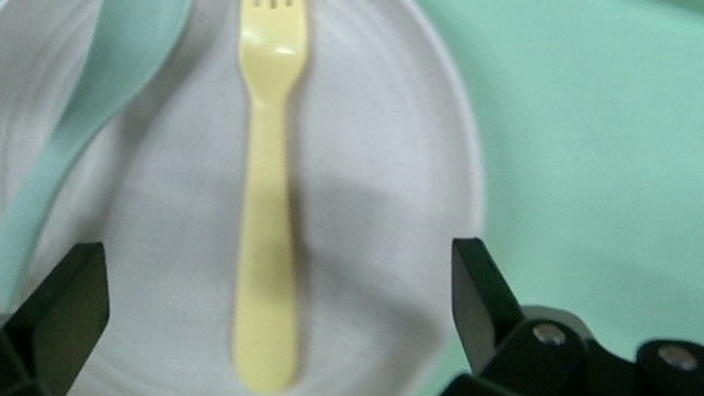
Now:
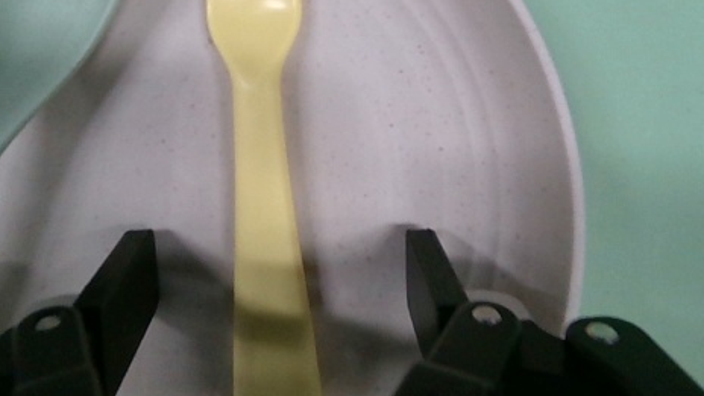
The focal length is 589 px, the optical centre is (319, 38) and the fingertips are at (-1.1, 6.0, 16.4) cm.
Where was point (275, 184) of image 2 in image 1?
[276, 177]
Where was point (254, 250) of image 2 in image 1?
[256, 221]
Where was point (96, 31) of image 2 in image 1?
[161, 57]
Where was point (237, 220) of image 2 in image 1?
[246, 200]
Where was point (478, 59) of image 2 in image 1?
[428, 102]
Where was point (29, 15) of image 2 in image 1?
[119, 42]
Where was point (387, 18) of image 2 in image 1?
[369, 64]
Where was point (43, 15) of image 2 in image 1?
[128, 42]
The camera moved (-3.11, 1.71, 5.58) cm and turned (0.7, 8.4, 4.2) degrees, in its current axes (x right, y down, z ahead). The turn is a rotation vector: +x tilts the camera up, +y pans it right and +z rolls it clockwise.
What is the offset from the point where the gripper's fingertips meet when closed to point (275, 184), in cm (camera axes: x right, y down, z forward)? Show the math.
In image 1: (276, 177)
Lens distortion: small
With the camera's turn undone = (276, 177) rotated by (-0.7, -8.4, -4.2) degrees = (198, 194)
Shift in x = 198 − 275 = -77 px
Pixels from centre = 198 − 319 = -121 px
Depth = (focal length × move right − pixels from centre × move ahead) ÷ shift = (589 × (-3.11) − (-121) × 5.58) ÷ (-77) = (-1831.79 − (-675.18)) ÷ (-77) = -1156.61 ÷ (-77) = 15.0 cm
Right of the camera = (x − centre x) × depth ÷ focal length = (275 − 319) × 15.0 ÷ 589 = -1.1 cm
Down from the camera = (y − centre y) × depth ÷ focal length = (184 − 38) × 15.0 ÷ 589 = 3.7 cm
From the fingertips = (right, down, depth) − fingertips = (-1.1, 3.7, 15.0) − (-1.1, 6.0, 16.4) = (0.0, -2.3, -1.4) cm
Is that point where the fingertips would close? no
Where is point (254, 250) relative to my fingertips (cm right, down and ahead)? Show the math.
In image 1: (256, 221)
Lens distortion: small
With the camera's turn undone = (256, 221) rotated by (-0.7, -8.4, -4.2) degrees = (181, 241)
Shift in x = 181 − 254 = -73 px
Pixels from centre = 181 − 319 = -138 px
Depth = (focal length × move right − pixels from centre × move ahead) ÷ shift = (589 × (-3.11) − (-138) × 5.58) ÷ (-73) = (-1831.79 − (-770.04)) ÷ (-73) = -1061.75 ÷ (-73) = 14.5 cm
Right of the camera = (x − centre x) × depth ÷ focal length = (254 − 319) × 14.5 ÷ 589 = -1.6 cm
Down from the camera = (y − centre y) × depth ÷ focal length = (250 − 38) × 14.5 ÷ 589 = 5.2 cm
From the fingertips = (right, down, depth) − fingertips = (-1.6, 5.2, 14.5) − (-1.1, 6.0, 16.4) = (-0.5, -0.8, -1.9) cm
Is that point where the fingertips would close? yes
